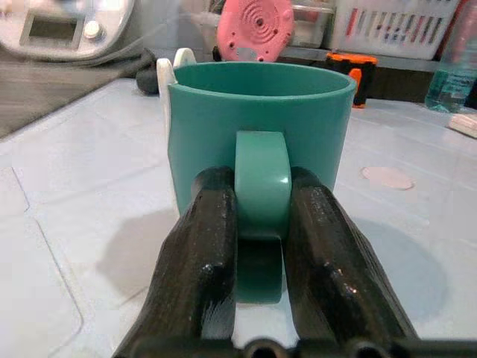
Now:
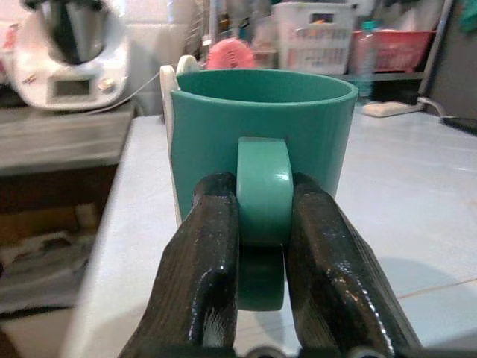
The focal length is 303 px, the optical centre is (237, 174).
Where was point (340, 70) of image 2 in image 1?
[429, 53]
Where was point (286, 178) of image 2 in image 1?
moved
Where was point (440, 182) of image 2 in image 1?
out of view
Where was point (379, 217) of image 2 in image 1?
out of view
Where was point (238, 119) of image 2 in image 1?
moved
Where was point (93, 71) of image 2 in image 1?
[82, 11]
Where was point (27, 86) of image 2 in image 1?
[2, 19]
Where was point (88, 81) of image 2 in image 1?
[75, 22]
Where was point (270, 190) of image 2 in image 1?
moved
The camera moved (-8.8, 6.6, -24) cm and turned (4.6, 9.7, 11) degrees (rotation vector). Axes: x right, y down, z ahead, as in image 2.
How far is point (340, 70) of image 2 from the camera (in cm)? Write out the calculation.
Same point in image 1: (429, 53)
Lens distortion: small
Without the rotation = (429, 53) rotated by (-4.6, -9.7, -11) degrees = (339, 63)
Disparity in y = 63 - 70 = -7 px, too small to triangulate
Depth ~ 90.4 cm
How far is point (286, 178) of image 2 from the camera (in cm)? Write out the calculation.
Same point in image 1: it moved, so can't triangulate
Depth ~ 8.0 cm
